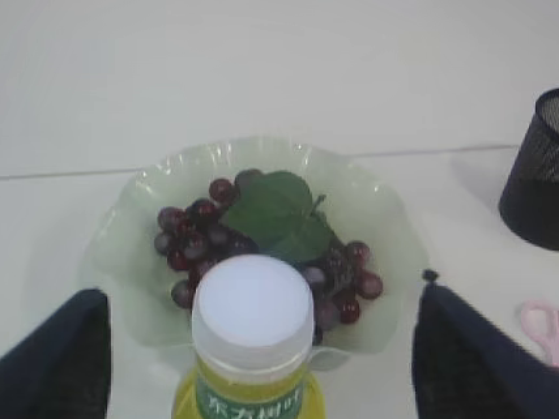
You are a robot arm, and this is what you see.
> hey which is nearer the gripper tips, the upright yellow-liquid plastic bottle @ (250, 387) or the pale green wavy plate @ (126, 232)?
the upright yellow-liquid plastic bottle
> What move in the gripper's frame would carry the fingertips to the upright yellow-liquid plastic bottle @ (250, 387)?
3 mm left, 68 mm down, 67 mm forward
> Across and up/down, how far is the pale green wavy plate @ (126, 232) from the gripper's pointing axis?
93 mm left, 136 mm down
